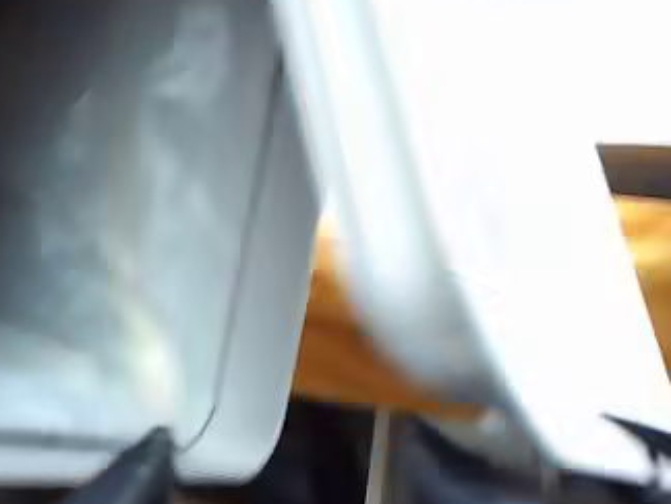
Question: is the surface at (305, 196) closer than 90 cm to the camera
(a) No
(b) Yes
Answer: b

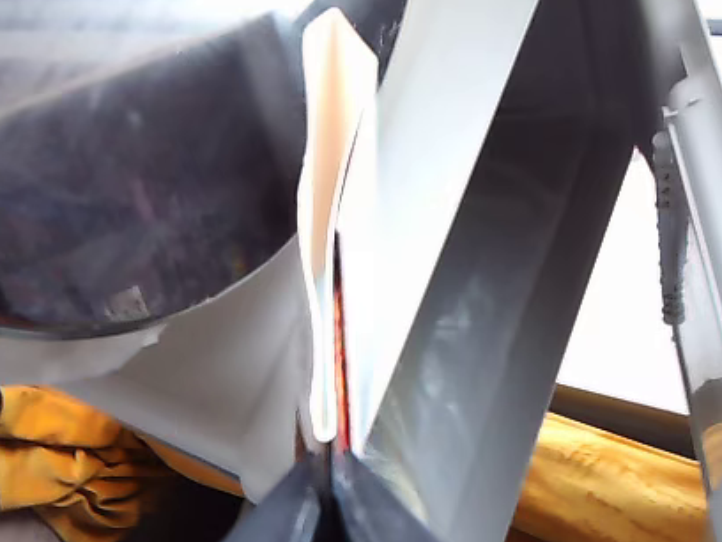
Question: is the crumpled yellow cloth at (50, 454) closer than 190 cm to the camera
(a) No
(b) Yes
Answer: b

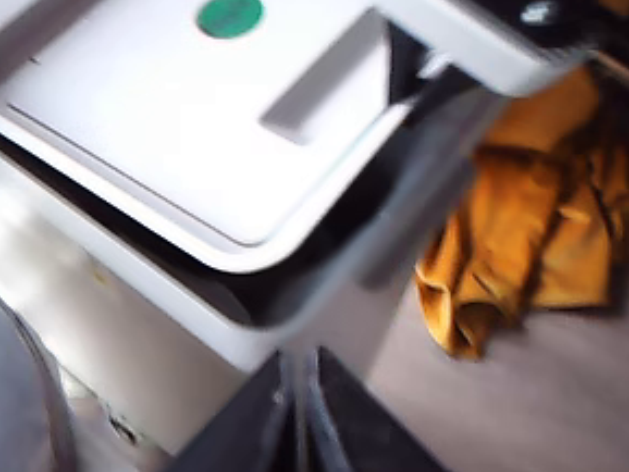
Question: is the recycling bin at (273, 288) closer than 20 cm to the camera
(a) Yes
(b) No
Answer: b

